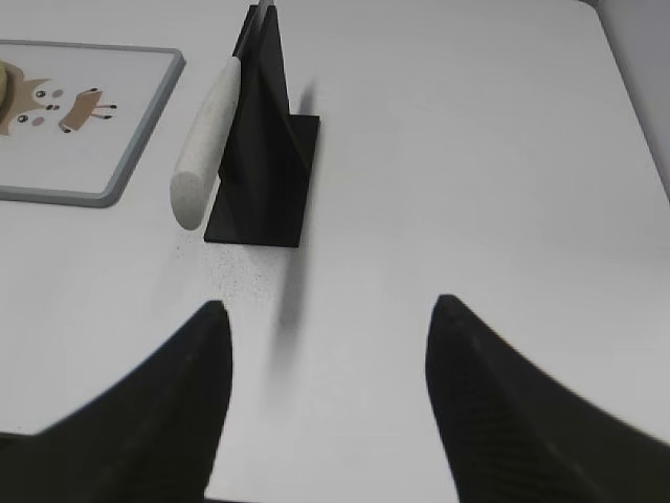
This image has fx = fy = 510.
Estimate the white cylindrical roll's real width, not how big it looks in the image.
21 mm
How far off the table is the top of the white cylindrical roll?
148 mm
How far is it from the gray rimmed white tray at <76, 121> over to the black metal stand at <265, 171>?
228 mm
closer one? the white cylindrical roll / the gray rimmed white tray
The white cylindrical roll
